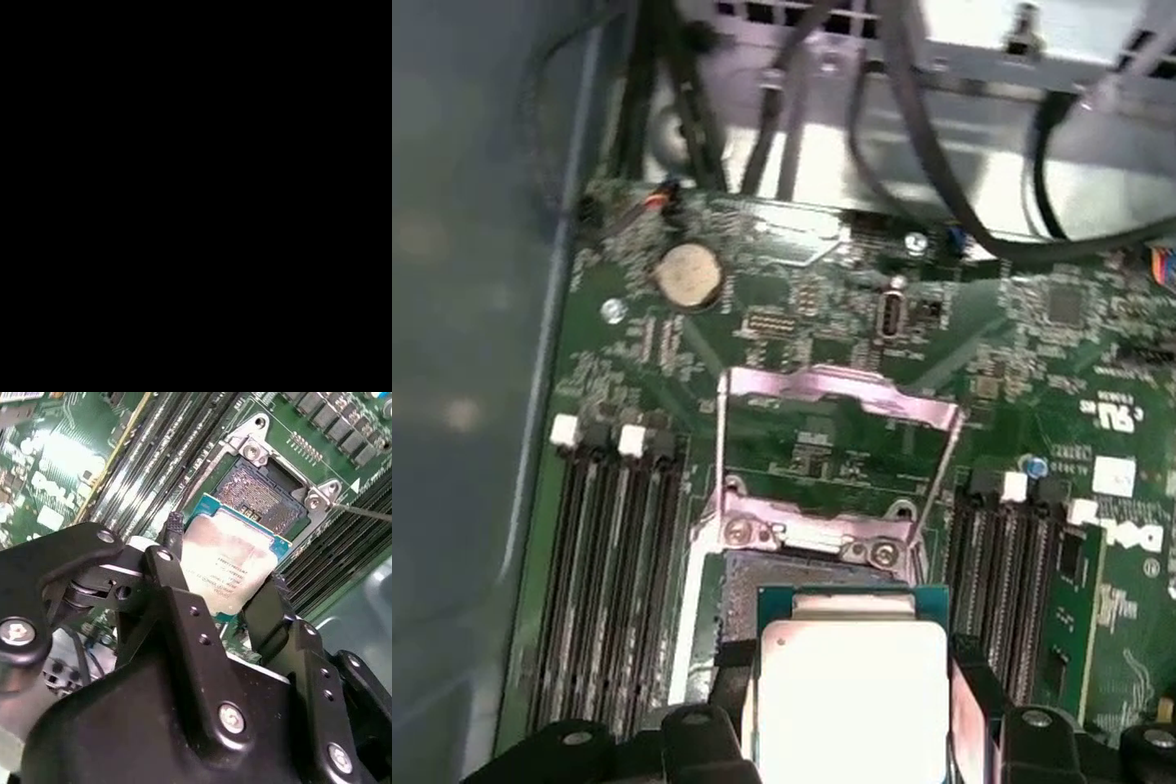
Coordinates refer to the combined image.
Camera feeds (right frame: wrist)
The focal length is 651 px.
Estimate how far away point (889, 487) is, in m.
0.209
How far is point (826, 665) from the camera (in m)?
0.145
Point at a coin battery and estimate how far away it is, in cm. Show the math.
Pixel: (688, 275)
Endpoints: (667, 251), (715, 299)
Size in pixels = sqrt((715 - 667)**2 + (299 - 251)**2) = 68 px
Real size ~ 2.2 cm
Depth = focal length * real size / size in pixels = 651 * 2.2 / 68 = 21.1 cm
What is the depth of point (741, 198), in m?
0.214
